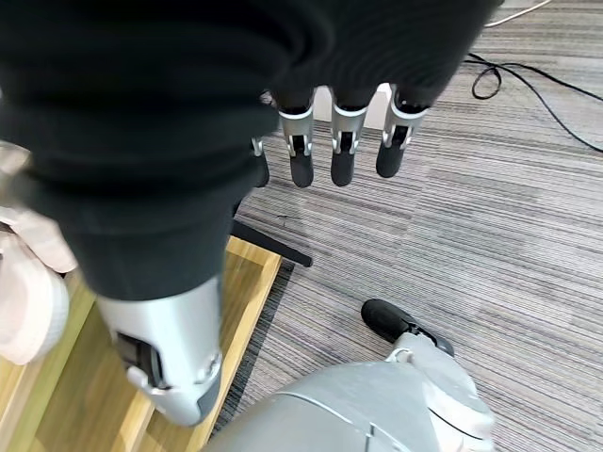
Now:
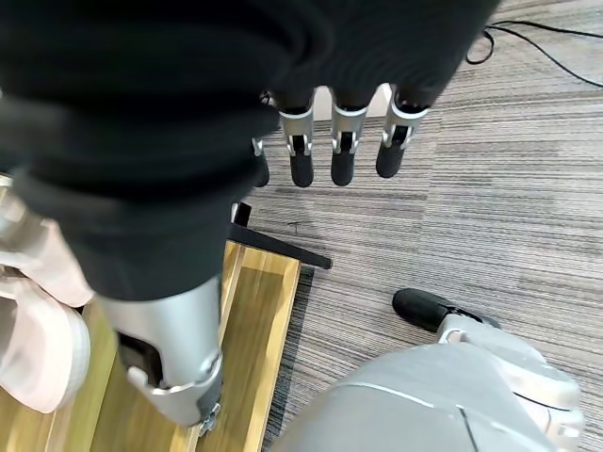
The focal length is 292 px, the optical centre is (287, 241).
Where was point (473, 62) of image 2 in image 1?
[478, 97]
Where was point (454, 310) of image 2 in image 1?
[414, 327]
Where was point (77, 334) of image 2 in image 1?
[58, 298]
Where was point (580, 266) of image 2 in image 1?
[535, 307]
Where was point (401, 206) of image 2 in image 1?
[386, 221]
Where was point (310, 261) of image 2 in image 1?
[292, 257]
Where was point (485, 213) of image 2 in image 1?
[460, 242]
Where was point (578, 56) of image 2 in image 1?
[574, 111]
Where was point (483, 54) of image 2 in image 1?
[489, 90]
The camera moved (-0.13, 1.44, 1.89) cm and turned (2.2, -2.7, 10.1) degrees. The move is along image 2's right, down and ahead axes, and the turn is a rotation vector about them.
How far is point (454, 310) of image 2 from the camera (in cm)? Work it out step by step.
Match in image 1: (414, 327)
Lens distortion: small
Corrected for the turn = (414, 327) rotated by (-2.2, 2.7, -10.1) degrees = (447, 316)
Shift in x = 447 − 454 = -7 px, too small to triangulate
Depth by eye ≈ 49.2 cm
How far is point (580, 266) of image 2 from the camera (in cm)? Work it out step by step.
Match in image 1: (535, 307)
Lens distortion: small
Corrected for the turn = (535, 307) rotated by (-2.2, 2.7, -10.1) degrees = (571, 274)
Shift in x = 571 − 580 = -9 px, too small to triangulate
Depth by eye ≈ 45.5 cm
